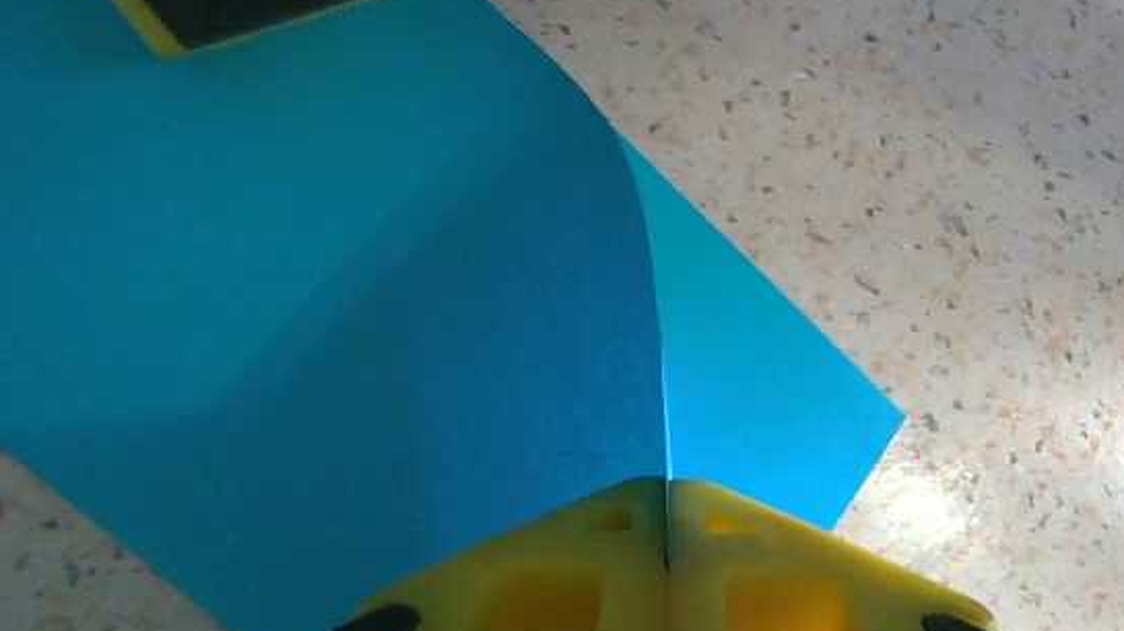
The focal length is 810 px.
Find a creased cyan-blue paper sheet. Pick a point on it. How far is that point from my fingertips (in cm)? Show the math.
Where the fingertips would meet: at (666, 526), depth ≈ 9.3 cm
Creased cyan-blue paper sheet: at (351, 300), depth ≈ 12.7 cm
Forward = object depth − fingertip depth = 12.7 − 9.3 = 3.4 cm
Right of the fingertips ≈ -4.9 cm
Down from the fingertips ≈ -2.3 cm
Distance = √(forward² + right² + down²) = √(3.4² + (-4.9)² + (-2.3)²) = 6.4 cm
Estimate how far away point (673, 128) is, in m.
0.151
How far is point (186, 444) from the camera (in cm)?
11.6
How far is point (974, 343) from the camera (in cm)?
16.5
